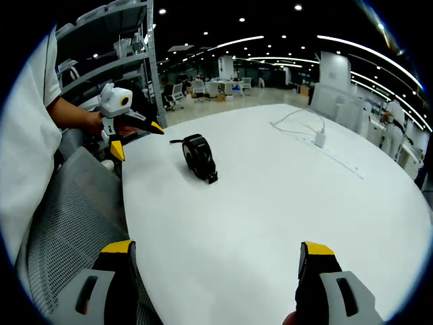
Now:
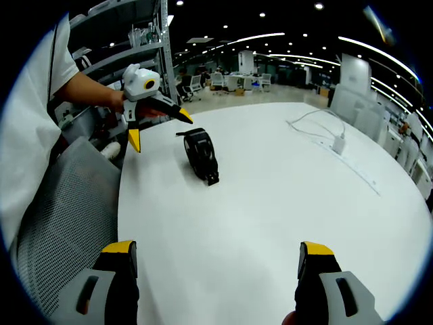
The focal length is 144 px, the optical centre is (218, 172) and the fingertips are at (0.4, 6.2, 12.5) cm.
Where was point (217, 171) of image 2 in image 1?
[215, 170]
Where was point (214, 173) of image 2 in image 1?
[213, 172]
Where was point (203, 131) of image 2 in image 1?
[200, 137]
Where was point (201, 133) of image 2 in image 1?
[198, 138]
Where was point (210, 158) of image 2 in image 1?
[208, 159]
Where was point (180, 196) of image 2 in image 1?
[182, 197]
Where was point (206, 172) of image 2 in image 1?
[205, 173]
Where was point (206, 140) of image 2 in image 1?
[205, 144]
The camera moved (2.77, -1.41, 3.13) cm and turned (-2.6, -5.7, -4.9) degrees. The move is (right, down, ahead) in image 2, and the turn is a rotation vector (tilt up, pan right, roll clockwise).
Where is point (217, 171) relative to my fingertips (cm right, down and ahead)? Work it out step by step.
Same point in image 1: (215, 170)
Lens distortion: small
Corrected for the turn = (215, 170) rotated by (2.6, 5.7, 4.9) degrees = (230, 164)
Disparity in x = 230 - 217 = 13 px
Pixels from centre = 230 - 218 = 12 px
Depth = (focal length * move right - pixels from centre * move ahead) / disparity = (144 * 2.77 - 12 * 3.13) / 13 = (398.88 - 37.56) / 13 = 361.32 / 13 = 27.8 cm
Right of the camera = (x - centre x) * depth / focal length = (217 - 218) * 27.8 / 144 = -0.2 cm
Down from the camera = (y - centre y) * depth / focal length = (171 - 172) * 27.8 / 144 = -0.2 cm
From the fingertips = (right, down, depth) - fingertips = (-0.2, -0.2, 27.8) - (0.4, 6.2, 12.5) = (-0.6, -6.4, 15.3) cm
Between the fingers? no
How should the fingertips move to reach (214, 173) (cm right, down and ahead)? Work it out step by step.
Same point in image 1: (213, 172)
Lens distortion: small
Corrected for the turn = (213, 172) rotated by (2.6, 5.7, 4.9) degrees = (228, 166)
Disparity in x = 228 - 214 = 14 px
Pixels from centre = 228 - 218 = 10 px
Depth = (focal length * move right - pixels from centre * move ahead) / disparity = (144 * 2.77 - 10 * 3.13) / 14 = (398.88 - 31.3) / 14 = 367.58 / 14 = 26.3 cm
Right of the camera = (x - centre x) * depth / focal length = (214 - 218) * 26.3 / 144 = -0.7 cm
Down from the camera = (y - centre y) * depth / focal length = (173 - 172) * 26.3 / 144 = 0.2 cm
From the fingertips = (right, down, depth) - fingertips = (-0.7, 0.2, 26.3) - (0.4, 6.2, 12.5) = (-1.1, -6.0, 13.8) cm
Between the fingers? no
